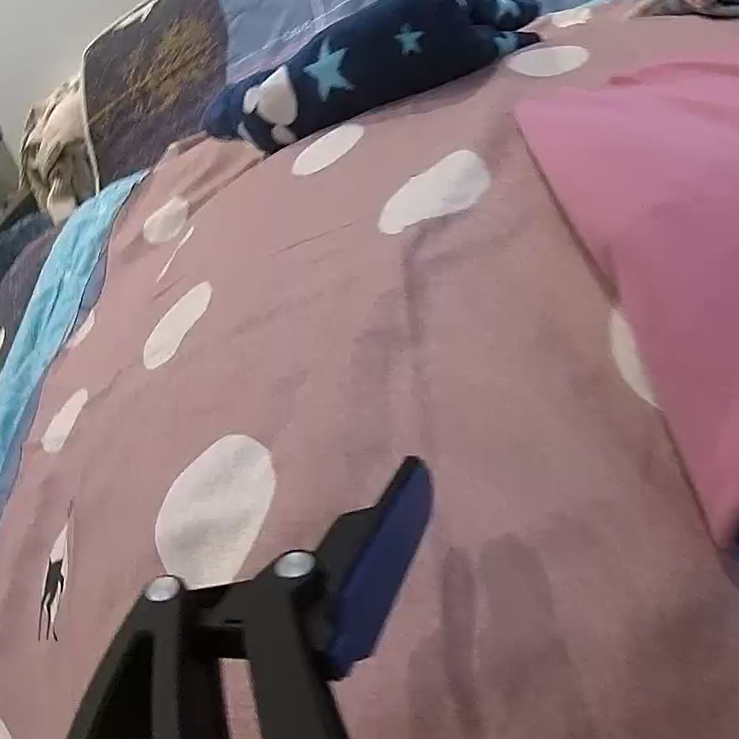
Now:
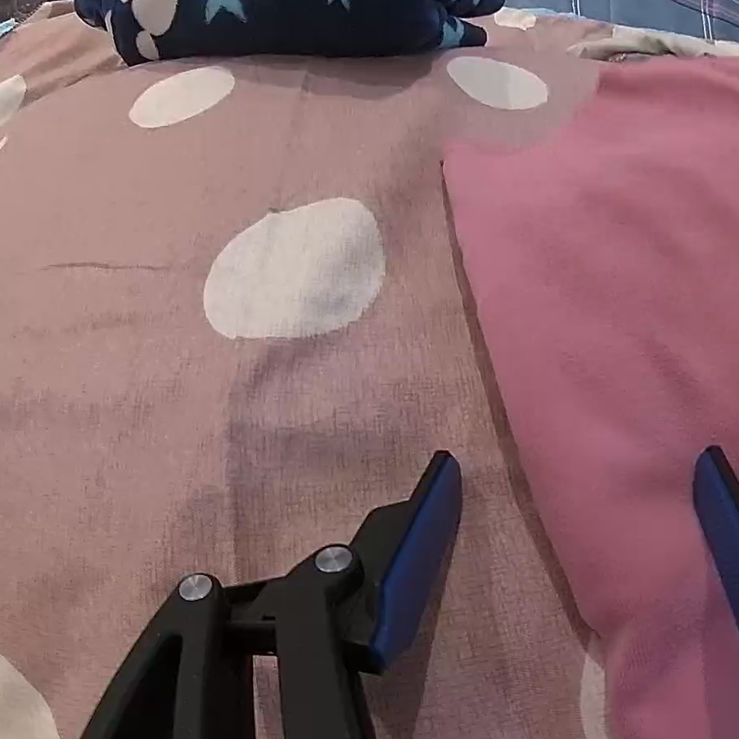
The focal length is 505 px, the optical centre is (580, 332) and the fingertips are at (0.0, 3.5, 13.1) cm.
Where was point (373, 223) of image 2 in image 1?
[478, 158]
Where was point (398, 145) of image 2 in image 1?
[486, 117]
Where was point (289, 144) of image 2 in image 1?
[416, 143]
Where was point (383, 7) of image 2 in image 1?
[446, 42]
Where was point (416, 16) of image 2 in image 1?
[472, 40]
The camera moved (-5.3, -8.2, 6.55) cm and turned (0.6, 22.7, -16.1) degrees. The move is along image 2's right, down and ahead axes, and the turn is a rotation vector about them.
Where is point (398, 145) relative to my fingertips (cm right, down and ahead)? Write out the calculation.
Match in image 1: (486, 117)
Lens distortion: too large to triangulate
Depth ≈ 20.2 cm
Right of the camera ≈ -8.0 cm
Down from the camera ≈ -8.2 cm
From the fingertips = (right, down, depth) - fingertips = (-8.0, -8.2, 20.2) - (0.0, 3.5, 13.1) = (-8.0, -11.7, 7.1) cm
Would closing now pinch that exact spot? no
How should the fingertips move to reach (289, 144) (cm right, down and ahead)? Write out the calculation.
Match in image 1: (416, 143)
Lens distortion: noticeable, but triangulation still works here
With the camera's turn undone = (416, 143) rotated by (-0.6, -22.7, 16.1) degrees = (231, 30)
Parallax in y = 30 - 144 = -114 px
Pixels from centre = 30 - 332 = -302 px
Depth = (focal length · move down - pixels from centre · move ahead) / parallax = (505 · (-8.2) - (-302) · 6.55) / (-114) = (-4141 - (-1978.1)) / (-114) = -2162.9 / (-114) = 19.0 cm
Right of the camera ≈ -13.2 cm
Down from the camera ≈ -8.5 cm
From the fingertips = (right, down, depth) - fingertips = (-13.2, -8.5, 19.0) - (0.0, 3.5, 13.1) = (-13.2, -12.0, 5.9) cm
Would closing now pinch that exact spot? no
